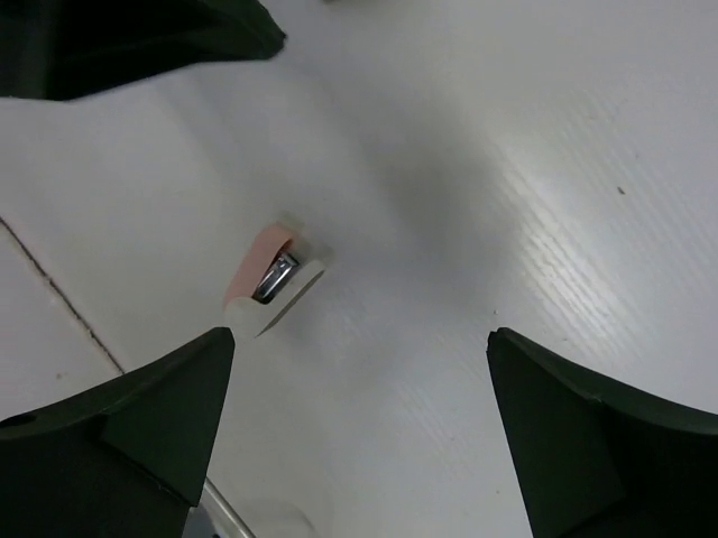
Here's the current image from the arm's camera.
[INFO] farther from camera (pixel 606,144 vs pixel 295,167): pixel 295,167
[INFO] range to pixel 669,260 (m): 0.23
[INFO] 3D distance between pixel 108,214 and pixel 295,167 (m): 0.14
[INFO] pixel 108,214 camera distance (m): 0.29
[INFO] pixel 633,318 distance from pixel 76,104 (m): 0.36
